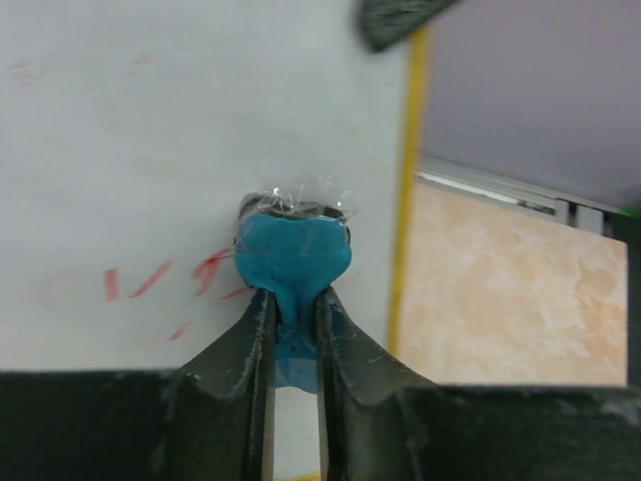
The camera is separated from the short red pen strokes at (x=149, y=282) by 163 millimeters.
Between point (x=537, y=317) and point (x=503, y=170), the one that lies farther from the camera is point (x=503, y=170).
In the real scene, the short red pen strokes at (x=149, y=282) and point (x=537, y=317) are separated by 287 millimeters, point to point.
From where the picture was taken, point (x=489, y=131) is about 423 millimeters away.
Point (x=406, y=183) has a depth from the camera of 162 millimeters.
